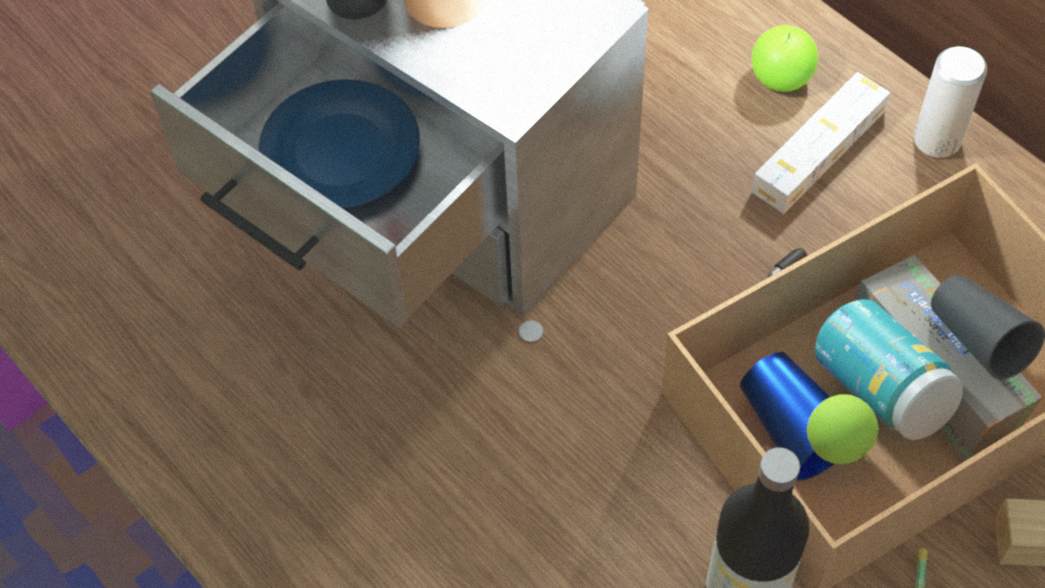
Calculate the distance from the can at 949,101 to the cup at 988,327. [feet] A rough figure will do. Estimated: 1 foot.
Please tell me the depth of the coin at 531,331 as seen from the camera. [feet] A rough figure will do. Depth: 5 feet.
Which is the more faraway one, the can at 949,101 or the bottle at 761,529? That's the can.
Determine whether the can at 949,101 is narrower than 0.071 feet. No
